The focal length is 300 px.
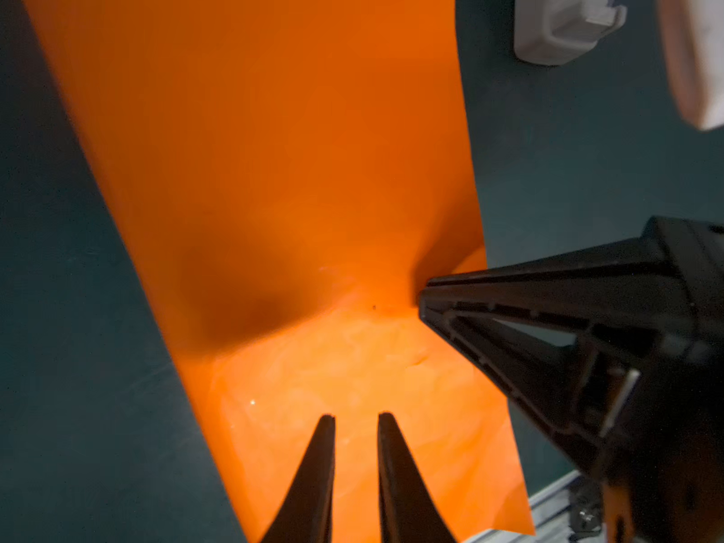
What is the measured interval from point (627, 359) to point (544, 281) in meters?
0.03

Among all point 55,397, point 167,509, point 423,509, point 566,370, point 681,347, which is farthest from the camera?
point 167,509

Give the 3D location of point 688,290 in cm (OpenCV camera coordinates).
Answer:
(9.4, 0.5, 8.9)

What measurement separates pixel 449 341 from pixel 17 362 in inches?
8.67

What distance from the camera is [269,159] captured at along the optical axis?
0.11 meters

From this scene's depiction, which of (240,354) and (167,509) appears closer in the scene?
(240,354)

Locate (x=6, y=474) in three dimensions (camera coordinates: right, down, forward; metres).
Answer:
(-0.196, 0.105, 0.166)

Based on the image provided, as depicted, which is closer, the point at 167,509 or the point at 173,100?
the point at 173,100

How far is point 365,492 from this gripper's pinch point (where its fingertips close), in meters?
0.08

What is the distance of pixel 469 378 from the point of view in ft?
0.51

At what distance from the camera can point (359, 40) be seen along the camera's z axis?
0.11 meters

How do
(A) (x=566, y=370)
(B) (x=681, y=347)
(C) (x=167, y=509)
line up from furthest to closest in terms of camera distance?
(C) (x=167, y=509), (A) (x=566, y=370), (B) (x=681, y=347)

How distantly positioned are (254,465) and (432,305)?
10.1 cm

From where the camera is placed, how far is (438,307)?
0.13m

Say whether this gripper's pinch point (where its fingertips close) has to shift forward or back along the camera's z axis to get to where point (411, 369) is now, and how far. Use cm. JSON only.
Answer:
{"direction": "forward", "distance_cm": 4.8}

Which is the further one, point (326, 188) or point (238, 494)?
point (238, 494)

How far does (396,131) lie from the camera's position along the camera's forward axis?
11.9cm

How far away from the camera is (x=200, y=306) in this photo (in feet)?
0.36

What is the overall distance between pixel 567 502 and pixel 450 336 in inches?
13.87

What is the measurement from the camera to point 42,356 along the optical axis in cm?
16.0

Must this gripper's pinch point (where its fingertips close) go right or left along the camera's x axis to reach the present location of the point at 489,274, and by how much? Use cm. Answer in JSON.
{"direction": "right", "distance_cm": 5.2}

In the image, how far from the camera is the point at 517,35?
0.667 ft

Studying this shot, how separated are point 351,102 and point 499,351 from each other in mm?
109

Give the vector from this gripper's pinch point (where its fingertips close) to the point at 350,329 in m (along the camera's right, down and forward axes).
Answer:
(-0.004, -0.025, 0.035)

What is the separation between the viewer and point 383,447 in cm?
8.0

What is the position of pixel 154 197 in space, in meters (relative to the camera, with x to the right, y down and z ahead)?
(-0.068, -0.023, 0.099)

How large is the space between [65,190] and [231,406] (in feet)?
0.43
